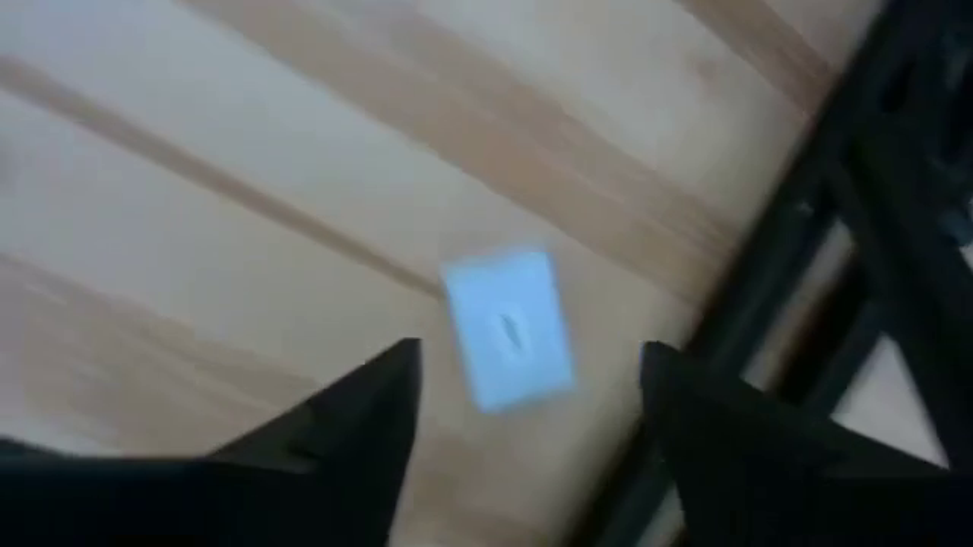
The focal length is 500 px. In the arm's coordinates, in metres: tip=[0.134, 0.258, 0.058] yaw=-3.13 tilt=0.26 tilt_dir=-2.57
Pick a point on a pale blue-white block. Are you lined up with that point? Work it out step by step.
Pale blue-white block: at (510, 330)
Going straight down, the gripper lands at: (474, 285)
Error right in the picture ~ 0.014 m
Error up in the picture ~ -0.018 m
Picture right, in the arm's axes = (cos(yaw), sin(yaw)) = (cos(-3.13), sin(-3.13)) = (-1.000, -0.012)
Picture up, in the arm's axes = (-sin(yaw), cos(yaw)) = (0.012, -1.000)
Move = error right * picture right + error up * picture up = 0.014 * (-1.000, -0.012) + (-0.018) * (0.012, -1.000) = (-0.014, 0.018) m
Goal = tip + move = (0.134, 0.258) + (-0.014, 0.018) = (0.120, 0.276) m
Length of the move = sqrt((-0.014)**2 + 0.018**2) = 0.023 m
Lined up (within 0.02 m)? 0.023 >= 0.02, so no
